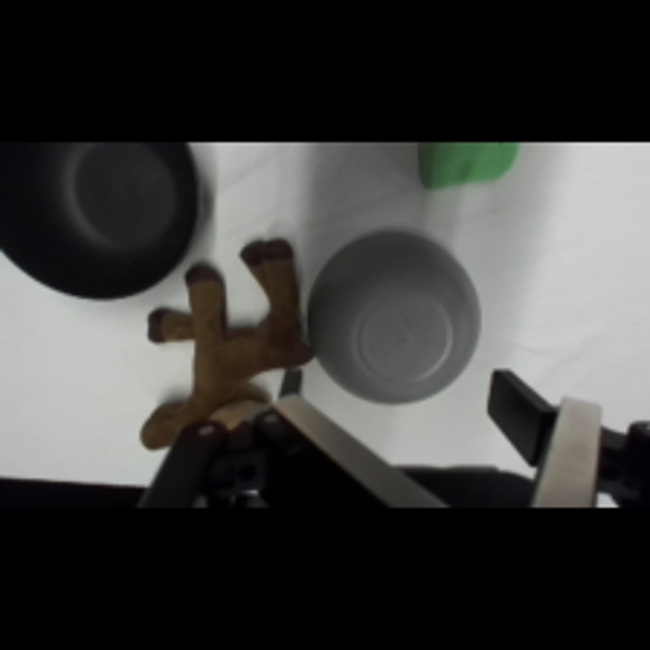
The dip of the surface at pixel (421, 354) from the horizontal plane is 2°.
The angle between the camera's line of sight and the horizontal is 75°.
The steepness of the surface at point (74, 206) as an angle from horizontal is 16°.
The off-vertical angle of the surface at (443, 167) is 60°.
